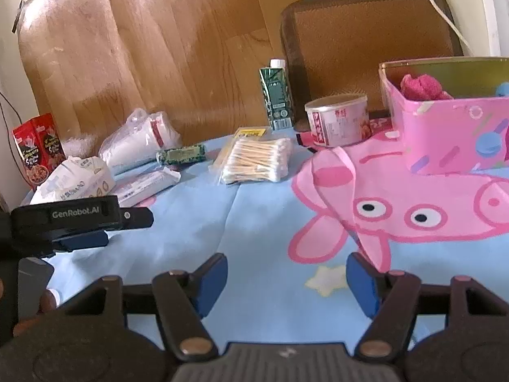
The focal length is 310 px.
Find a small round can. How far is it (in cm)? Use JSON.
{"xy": [339, 120], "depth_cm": 36.6}
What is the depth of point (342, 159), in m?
0.331
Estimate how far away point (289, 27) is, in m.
0.533
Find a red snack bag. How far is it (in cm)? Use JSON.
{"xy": [36, 137], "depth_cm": 49.9}
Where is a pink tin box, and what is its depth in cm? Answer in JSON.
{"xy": [477, 130], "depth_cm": 23.0}
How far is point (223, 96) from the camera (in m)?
0.614
